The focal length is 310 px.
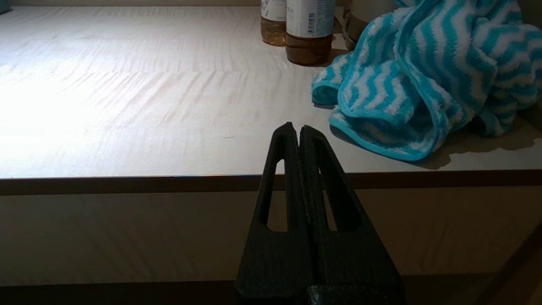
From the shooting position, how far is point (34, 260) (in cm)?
32.5

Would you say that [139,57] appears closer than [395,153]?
No

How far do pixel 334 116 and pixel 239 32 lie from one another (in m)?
0.318

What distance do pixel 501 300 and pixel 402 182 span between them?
0.897 feet

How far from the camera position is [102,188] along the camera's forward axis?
0.880ft

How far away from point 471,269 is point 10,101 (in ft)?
1.877

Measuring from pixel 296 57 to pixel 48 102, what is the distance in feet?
1.010

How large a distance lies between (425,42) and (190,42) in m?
0.367

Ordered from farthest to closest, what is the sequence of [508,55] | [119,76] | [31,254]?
[119,76]
[31,254]
[508,55]

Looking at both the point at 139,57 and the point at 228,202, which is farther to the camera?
the point at 139,57

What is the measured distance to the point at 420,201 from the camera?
288mm

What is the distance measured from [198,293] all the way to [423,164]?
0.293m

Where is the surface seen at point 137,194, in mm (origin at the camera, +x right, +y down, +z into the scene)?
(-116, 37, 273)

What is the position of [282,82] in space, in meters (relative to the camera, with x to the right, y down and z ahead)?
(0.015, -0.089, 0.396)

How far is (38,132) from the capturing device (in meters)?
0.312

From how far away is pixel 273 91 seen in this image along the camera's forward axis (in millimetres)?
377

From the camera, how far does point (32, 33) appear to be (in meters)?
0.535

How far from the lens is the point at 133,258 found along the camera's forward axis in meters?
0.331

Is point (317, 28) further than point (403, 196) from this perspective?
Yes

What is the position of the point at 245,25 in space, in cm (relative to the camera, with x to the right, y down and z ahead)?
(-4.7, -23.4, 57.1)

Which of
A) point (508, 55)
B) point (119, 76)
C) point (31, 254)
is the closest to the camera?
point (508, 55)

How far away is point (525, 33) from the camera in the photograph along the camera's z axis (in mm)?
266

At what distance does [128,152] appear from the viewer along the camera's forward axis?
0.944 feet
